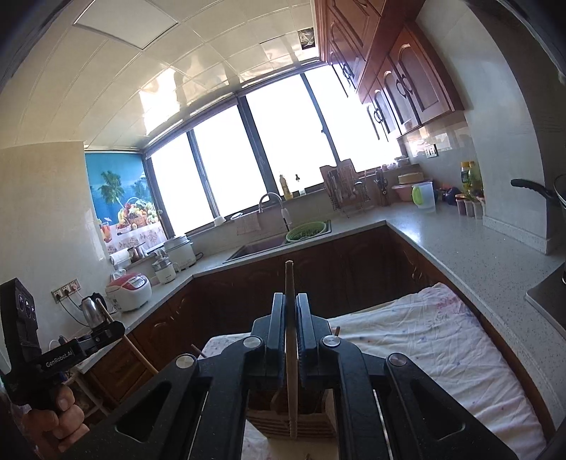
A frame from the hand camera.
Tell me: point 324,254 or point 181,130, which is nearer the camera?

point 324,254

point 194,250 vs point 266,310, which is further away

point 194,250

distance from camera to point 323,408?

0.7 ft

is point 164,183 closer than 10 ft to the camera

yes

